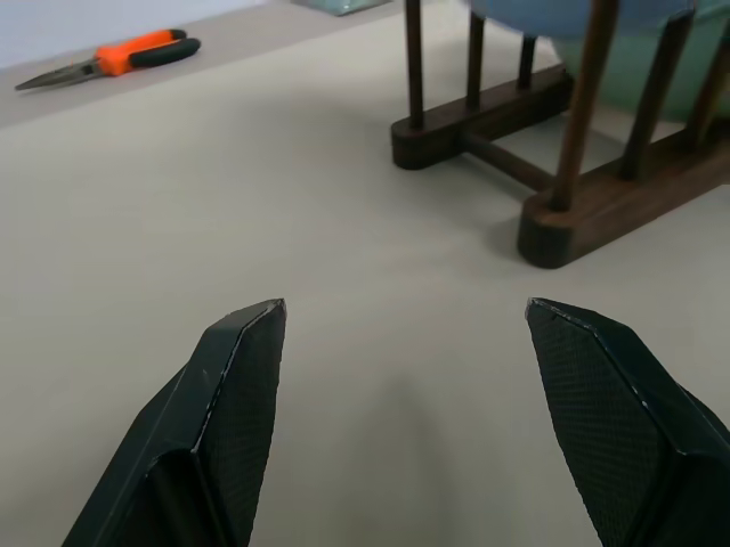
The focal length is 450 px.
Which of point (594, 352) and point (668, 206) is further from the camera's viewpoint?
point (668, 206)

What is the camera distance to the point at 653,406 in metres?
0.06

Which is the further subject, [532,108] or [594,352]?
[532,108]

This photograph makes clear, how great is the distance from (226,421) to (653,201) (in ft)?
0.62

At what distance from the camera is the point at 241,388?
0.07 m

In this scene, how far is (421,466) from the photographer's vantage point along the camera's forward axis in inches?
4.64

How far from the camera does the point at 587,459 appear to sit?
0.08 metres

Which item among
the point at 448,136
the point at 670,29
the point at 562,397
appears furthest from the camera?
the point at 448,136

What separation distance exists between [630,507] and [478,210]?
0.527ft

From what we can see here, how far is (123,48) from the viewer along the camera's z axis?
407mm

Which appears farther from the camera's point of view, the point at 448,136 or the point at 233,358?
the point at 448,136

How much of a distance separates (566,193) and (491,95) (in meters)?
0.11

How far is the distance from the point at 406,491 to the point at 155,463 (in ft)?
0.24

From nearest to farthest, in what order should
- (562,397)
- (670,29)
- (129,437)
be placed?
(129,437) < (562,397) < (670,29)

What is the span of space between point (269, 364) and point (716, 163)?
0.687ft

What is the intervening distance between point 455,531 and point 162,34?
18.80 inches

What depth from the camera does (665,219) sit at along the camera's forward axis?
199mm

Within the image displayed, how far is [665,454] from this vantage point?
5.8cm

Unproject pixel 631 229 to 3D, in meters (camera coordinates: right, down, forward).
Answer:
(0.113, -0.020, 0.189)

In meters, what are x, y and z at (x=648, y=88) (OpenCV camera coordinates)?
(0.105, -0.070, 0.165)

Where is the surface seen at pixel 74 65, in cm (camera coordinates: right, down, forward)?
(-26.8, -19.4, 41.0)

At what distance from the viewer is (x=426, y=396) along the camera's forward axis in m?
0.13

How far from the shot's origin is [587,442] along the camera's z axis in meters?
0.08
